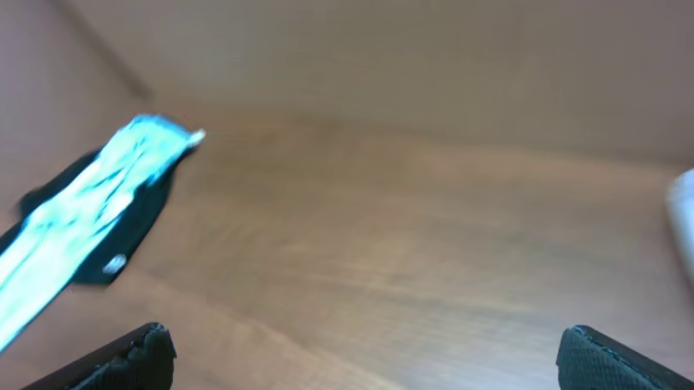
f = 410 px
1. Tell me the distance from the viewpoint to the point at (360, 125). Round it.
~72cm
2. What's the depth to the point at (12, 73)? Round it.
~82cm
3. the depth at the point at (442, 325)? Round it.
~45cm
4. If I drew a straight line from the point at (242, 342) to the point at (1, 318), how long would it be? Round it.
~40cm
